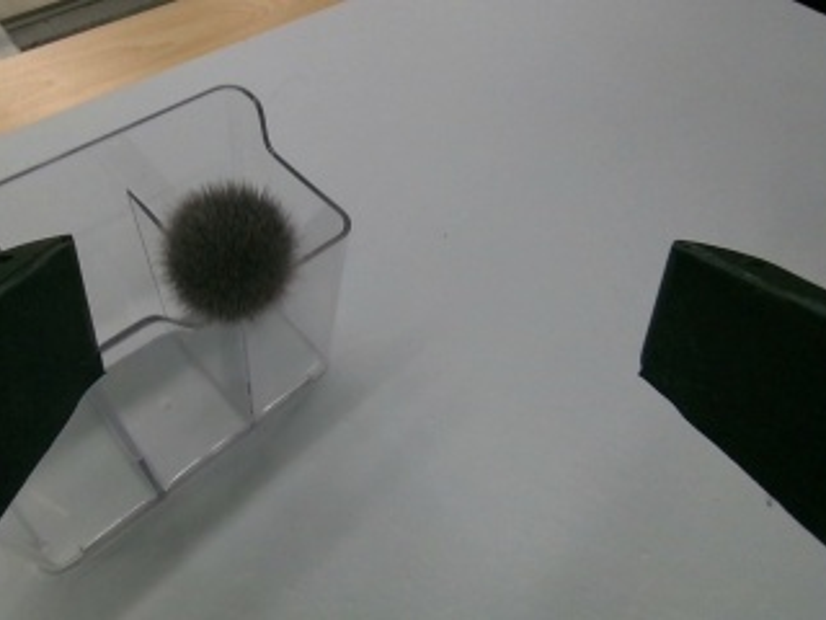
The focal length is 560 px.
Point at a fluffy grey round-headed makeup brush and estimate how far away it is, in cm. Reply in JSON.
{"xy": [231, 249], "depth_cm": 10.2}
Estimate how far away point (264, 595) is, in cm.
18.6
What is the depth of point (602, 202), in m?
0.301
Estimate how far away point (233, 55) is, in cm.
35.3
